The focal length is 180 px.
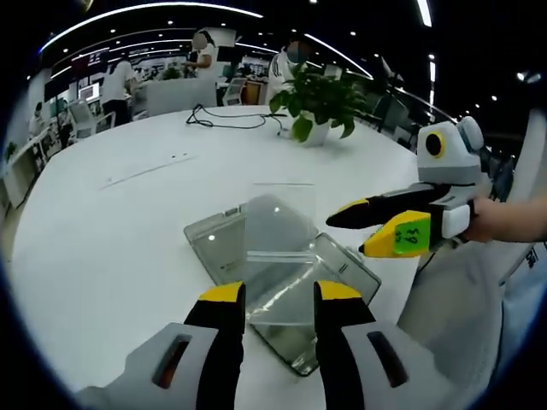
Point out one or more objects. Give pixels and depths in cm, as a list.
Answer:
- divider [279, 231]: 13.5 cm

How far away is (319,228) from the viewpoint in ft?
1.06

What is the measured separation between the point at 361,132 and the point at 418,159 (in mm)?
1199

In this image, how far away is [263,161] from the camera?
475 millimetres

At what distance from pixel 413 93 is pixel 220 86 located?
15.401 feet

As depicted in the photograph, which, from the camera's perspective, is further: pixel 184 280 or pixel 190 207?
pixel 190 207

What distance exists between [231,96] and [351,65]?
371.1cm

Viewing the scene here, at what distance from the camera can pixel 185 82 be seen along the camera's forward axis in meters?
0.78

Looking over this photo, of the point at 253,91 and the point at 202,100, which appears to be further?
the point at 253,91

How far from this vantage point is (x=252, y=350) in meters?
0.15

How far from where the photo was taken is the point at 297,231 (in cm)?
13.5

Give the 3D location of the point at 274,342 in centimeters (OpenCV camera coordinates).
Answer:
(-0.4, 15.9, 16.3)

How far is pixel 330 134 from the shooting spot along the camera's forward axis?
86.1 cm

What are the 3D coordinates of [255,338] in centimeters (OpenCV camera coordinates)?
(-2.5, 15.4, 16.3)

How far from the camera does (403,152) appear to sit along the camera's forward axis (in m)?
1.12

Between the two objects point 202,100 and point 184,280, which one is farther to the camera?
point 202,100

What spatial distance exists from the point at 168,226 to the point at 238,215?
121mm

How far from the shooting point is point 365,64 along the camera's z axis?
3.33m
